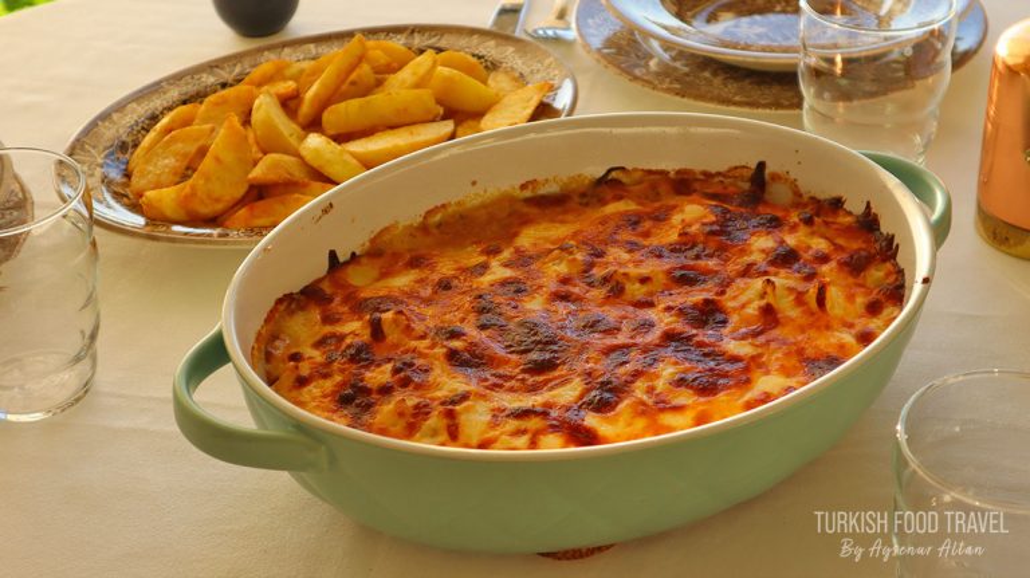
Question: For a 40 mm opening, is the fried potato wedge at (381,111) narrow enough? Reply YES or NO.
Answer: YES

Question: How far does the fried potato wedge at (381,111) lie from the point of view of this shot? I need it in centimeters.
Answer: 101

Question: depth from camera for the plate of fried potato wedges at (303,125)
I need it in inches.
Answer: 41

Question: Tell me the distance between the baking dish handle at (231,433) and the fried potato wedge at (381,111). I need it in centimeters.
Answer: 31

